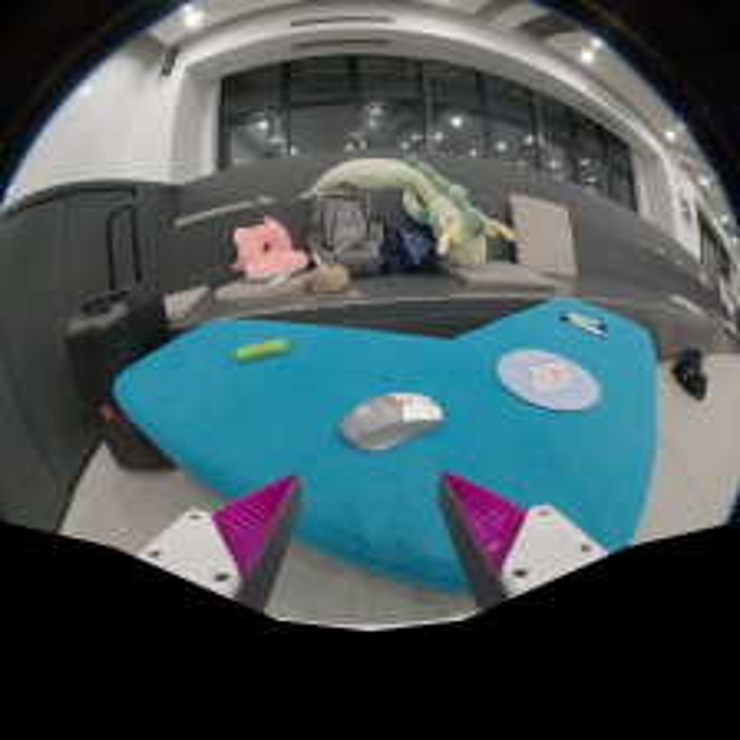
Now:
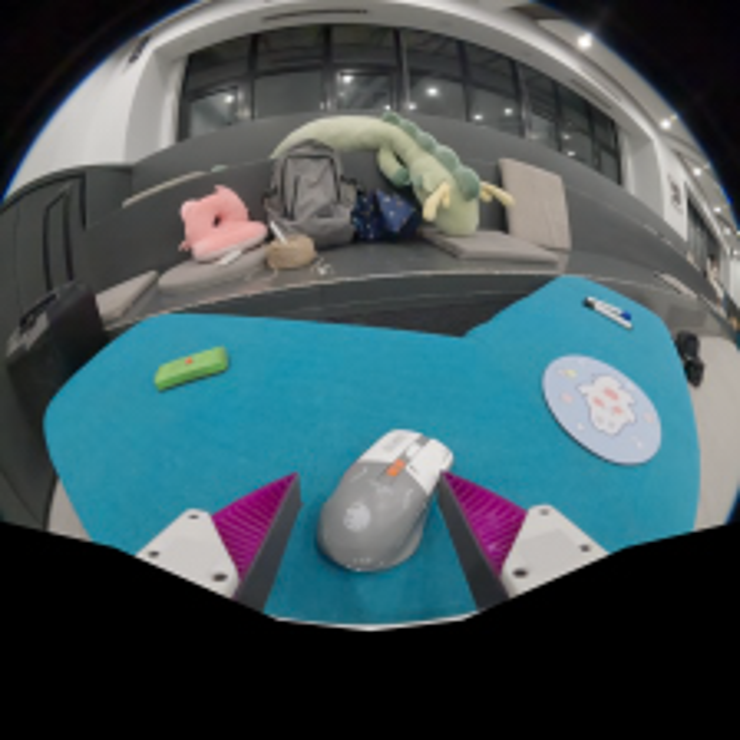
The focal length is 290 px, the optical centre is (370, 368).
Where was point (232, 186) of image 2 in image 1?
[279, 220]
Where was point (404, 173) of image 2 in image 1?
[424, 212]
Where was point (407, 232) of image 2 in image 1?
[426, 265]
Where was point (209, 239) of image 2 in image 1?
[260, 263]
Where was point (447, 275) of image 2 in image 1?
[453, 299]
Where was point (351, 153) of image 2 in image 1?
[379, 194]
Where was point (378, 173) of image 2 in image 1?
[402, 212]
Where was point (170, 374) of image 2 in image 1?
[248, 352]
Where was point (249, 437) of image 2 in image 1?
[308, 383]
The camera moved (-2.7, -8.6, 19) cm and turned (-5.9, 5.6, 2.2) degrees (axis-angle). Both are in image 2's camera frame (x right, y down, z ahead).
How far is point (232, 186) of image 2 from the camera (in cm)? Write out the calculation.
In image 1: (279, 220)
Lens distortion: too large to triangulate
Depth by eye ≈ 88.8 cm
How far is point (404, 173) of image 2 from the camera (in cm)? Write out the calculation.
In image 1: (424, 212)
Lens distortion: too large to triangulate
Depth by eye ≈ 93.1 cm
